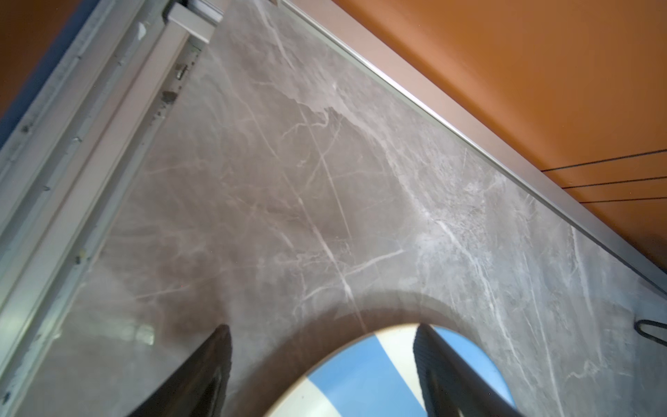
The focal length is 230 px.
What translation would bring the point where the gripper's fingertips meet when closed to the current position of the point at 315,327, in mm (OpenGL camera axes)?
(-5, -8, -23)

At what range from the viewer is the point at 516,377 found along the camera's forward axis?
0.17 metres

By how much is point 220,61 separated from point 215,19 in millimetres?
22

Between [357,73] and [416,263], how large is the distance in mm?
112

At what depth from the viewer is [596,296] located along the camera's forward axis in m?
0.21

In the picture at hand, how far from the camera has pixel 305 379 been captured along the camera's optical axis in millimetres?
105

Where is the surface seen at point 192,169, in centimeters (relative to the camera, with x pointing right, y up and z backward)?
(-5.9, 1.5, -10.3)

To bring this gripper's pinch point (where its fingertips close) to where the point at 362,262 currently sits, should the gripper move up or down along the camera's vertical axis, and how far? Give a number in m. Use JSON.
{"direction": "up", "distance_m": 0.021}

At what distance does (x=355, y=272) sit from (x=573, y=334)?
21.9 centimetres

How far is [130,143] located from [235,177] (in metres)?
0.04

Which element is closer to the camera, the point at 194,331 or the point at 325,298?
the point at 194,331

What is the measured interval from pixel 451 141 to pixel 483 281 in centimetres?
9.4

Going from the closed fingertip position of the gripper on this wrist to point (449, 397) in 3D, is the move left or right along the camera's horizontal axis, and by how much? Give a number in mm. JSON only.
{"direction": "right", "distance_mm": 42}

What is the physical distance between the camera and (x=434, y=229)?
5.89 inches

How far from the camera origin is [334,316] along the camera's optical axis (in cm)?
12.2

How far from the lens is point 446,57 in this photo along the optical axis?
163 mm

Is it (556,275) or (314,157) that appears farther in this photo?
(556,275)

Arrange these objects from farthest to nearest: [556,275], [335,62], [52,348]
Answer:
[556,275]
[335,62]
[52,348]

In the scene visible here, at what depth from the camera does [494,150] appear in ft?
0.65

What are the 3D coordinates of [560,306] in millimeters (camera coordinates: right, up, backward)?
(196, -79, -194)

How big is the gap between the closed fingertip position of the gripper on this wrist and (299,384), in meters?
0.03

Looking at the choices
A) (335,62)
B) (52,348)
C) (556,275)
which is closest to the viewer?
(52,348)

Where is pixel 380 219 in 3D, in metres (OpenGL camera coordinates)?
(0.032, -0.008, -0.136)

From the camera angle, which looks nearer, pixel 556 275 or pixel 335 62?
pixel 335 62

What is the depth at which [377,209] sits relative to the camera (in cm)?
13.5

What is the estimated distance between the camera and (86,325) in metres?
0.09
